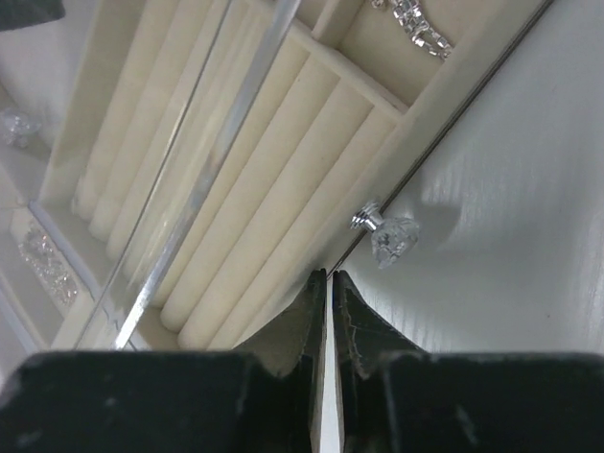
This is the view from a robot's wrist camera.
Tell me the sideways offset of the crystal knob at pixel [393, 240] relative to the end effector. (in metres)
0.022 to the right
